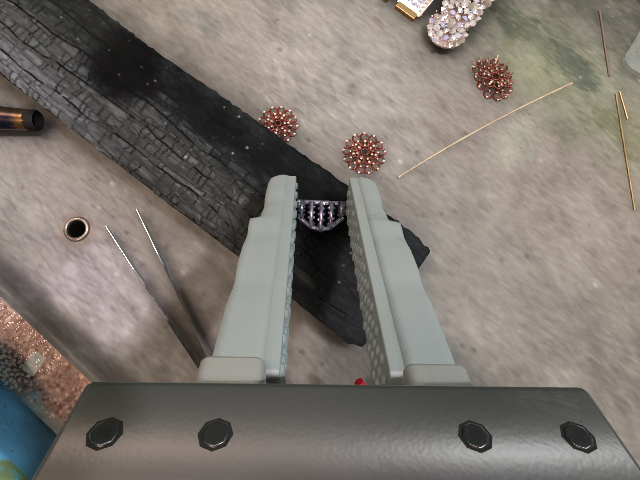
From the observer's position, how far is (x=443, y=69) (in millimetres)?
218

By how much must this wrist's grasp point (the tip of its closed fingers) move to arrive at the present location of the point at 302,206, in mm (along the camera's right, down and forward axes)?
(-8, 5, -2)

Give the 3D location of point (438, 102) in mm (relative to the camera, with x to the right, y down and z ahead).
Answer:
(65, -75, 214)

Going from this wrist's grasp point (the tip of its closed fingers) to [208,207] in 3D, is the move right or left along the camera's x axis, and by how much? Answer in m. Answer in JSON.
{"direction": "left", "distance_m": 0.052}

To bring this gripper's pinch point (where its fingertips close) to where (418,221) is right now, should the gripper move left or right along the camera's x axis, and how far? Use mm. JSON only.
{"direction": "right", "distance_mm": 50}

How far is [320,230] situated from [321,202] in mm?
12

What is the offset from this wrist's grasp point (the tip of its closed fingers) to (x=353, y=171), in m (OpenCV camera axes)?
(0.017, -0.016, 0.038)

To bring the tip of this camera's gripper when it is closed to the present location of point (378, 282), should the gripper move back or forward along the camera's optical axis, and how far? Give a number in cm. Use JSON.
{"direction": "back", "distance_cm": 6.4}

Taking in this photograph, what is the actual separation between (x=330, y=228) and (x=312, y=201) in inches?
0.55

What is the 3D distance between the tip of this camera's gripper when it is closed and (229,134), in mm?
56

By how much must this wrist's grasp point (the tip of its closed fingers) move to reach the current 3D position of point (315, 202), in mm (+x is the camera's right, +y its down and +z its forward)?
(-3, 3, 1)

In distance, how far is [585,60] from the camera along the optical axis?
0.22 metres

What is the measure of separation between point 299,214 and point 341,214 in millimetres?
18

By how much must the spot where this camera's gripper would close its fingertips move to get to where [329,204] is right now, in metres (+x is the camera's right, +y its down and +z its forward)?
(0.003, 0.004, 0.001)

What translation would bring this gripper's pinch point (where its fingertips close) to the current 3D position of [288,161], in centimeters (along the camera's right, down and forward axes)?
(-1.6, -1.8, 1.8)

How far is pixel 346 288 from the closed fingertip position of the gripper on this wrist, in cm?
4.3

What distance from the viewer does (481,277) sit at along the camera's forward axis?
0.20m

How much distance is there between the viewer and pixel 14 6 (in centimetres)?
19.2

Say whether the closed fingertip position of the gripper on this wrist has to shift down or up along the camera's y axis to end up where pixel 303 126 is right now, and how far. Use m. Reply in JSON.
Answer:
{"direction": "up", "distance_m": 0.041}

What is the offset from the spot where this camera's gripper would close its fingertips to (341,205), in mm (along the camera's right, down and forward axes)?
(8, 5, -1)
